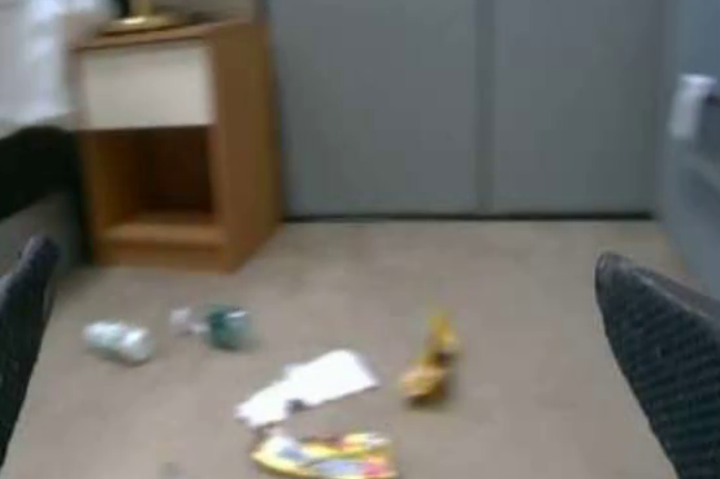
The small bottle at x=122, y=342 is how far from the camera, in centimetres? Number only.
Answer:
115.4
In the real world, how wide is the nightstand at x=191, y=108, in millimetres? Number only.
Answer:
476
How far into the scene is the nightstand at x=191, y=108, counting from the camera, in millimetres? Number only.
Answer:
1392
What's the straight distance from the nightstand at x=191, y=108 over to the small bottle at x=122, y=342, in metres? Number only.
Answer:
0.447
